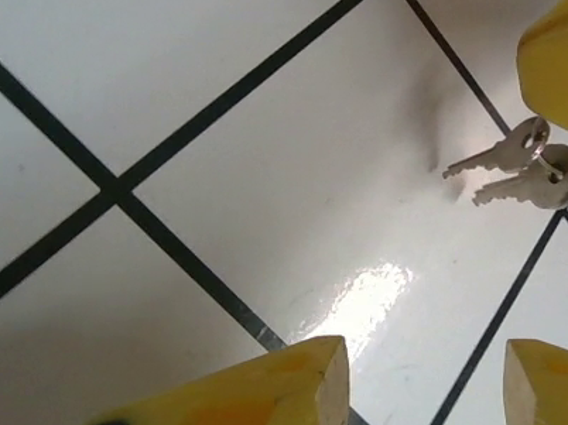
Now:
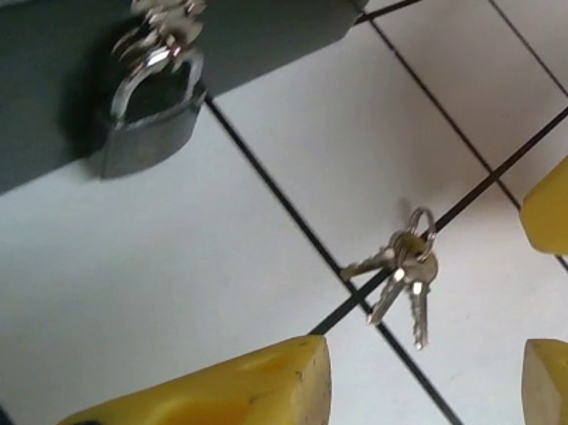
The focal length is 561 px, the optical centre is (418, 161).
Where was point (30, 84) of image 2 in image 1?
out of view
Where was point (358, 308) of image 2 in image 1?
[116, 211]
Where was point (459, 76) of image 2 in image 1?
out of view
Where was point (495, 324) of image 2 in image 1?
[373, 208]
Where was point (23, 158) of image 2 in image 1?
out of view
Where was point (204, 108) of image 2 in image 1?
out of view
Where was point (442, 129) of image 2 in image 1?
out of view
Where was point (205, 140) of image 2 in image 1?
out of view
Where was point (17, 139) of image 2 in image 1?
out of view
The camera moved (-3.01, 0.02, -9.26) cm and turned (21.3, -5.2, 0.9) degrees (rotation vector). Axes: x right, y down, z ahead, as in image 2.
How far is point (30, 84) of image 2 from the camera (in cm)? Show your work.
In image 1: out of view, so can't triangulate
Depth: about 12.3 cm
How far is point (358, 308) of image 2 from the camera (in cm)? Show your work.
In image 1: (116, 211)
Lens distortion: small
With the camera's turn undone = (116, 211) rotated by (-21.3, 5.2, -0.9) degrees = (153, 436)
Disparity in x = 153 - 358 = -205 px
Pixels from centre = 153 - 418 = -265 px
Depth = (focal length * move right - pixels from centre * move ahead) / disparity = (561 * (-3.01) - (-265) * (-9.26)) / (-205) = (-1688.61 - 2453.9) / (-205) = -4142.51 / (-205) = 20.2 cm
